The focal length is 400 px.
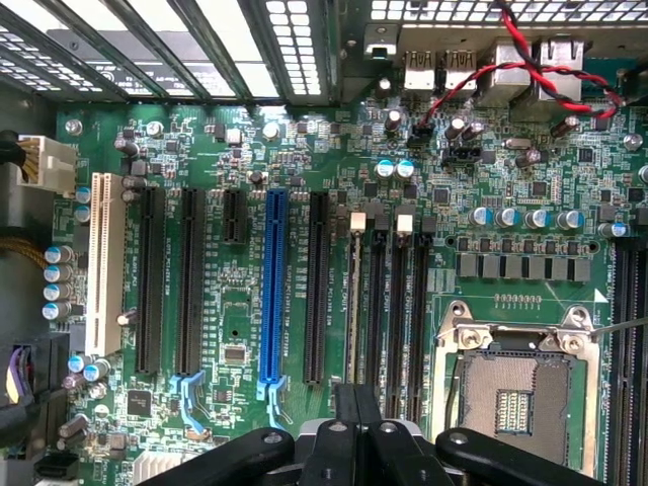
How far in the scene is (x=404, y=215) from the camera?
0.571 ft

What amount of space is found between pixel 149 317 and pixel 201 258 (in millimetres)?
37

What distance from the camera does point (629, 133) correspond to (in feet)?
0.61

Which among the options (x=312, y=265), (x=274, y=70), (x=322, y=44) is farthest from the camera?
(x=312, y=265)

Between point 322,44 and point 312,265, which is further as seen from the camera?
point 312,265

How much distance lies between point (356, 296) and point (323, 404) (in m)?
0.06

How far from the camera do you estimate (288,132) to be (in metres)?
0.20

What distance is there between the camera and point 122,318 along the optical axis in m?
0.19

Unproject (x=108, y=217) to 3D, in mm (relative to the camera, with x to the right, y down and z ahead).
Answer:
(-99, -14, 184)

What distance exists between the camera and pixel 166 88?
0.607ft

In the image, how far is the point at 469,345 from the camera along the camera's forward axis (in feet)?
0.61

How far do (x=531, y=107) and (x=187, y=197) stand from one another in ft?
0.52

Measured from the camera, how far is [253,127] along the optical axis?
0.645 ft

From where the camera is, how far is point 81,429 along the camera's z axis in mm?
197

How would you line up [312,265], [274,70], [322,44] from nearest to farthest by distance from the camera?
[322,44] < [274,70] < [312,265]

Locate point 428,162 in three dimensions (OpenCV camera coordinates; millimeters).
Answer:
(51, -41, 192)

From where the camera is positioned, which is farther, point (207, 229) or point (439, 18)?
point (207, 229)

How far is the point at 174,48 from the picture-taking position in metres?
0.14

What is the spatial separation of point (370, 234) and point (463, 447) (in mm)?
111

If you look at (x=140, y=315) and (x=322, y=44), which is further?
(x=140, y=315)

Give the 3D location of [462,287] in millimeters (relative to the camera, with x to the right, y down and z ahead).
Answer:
(66, 19, 190)

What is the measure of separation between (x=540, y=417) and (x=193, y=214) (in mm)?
190

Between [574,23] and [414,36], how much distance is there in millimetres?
60
